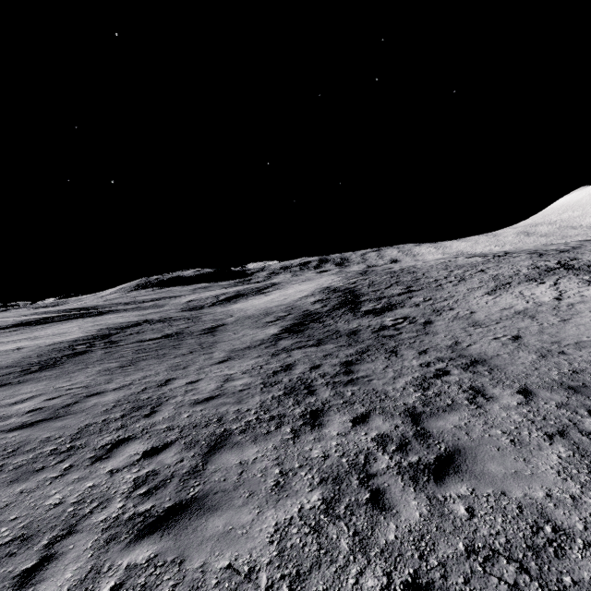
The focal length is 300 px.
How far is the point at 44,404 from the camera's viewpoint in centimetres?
853

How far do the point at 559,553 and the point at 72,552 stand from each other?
5.46 metres

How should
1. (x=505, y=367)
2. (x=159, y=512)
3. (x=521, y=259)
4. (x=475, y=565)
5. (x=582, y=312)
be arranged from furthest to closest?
(x=521, y=259) > (x=582, y=312) > (x=505, y=367) > (x=159, y=512) > (x=475, y=565)

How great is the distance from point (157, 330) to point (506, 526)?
2087 cm

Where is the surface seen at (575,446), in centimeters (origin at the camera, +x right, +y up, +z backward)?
(461, -248, -486)

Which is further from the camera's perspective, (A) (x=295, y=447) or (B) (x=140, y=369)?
(B) (x=140, y=369)

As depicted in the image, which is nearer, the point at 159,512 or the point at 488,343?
the point at 159,512

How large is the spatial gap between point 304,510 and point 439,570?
1626mm

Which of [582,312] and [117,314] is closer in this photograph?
[582,312]

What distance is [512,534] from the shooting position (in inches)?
132

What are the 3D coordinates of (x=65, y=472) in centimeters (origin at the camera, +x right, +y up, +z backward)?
(-406, -312, -521)

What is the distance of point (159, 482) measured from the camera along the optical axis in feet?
15.4

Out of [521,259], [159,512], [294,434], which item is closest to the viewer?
[159,512]

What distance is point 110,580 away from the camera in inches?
124

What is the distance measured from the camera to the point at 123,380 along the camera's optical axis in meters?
10.4

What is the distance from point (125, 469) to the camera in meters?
5.12

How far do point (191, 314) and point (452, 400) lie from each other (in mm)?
26367

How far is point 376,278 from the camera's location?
35.2m

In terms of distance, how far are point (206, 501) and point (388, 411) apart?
415cm

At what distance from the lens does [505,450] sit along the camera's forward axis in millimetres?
4914

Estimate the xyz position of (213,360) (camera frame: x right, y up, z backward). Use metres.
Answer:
(-3.45, -2.75, -12.47)

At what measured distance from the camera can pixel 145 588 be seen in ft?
9.93

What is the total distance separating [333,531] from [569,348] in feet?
35.0
